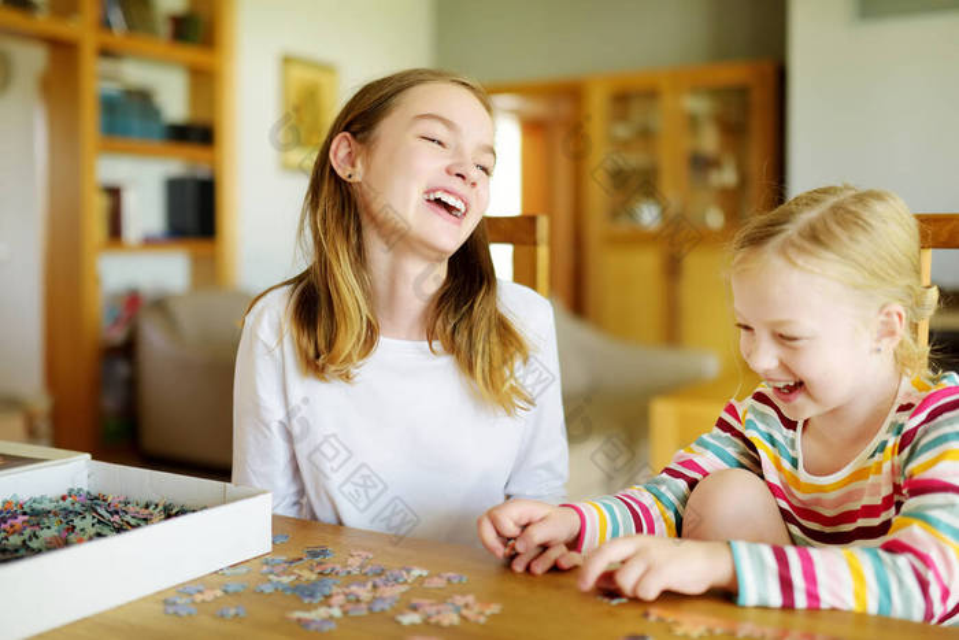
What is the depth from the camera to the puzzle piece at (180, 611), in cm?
75.8
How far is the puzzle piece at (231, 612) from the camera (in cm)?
74.8
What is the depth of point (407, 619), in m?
0.728
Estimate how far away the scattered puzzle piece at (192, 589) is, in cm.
80.2
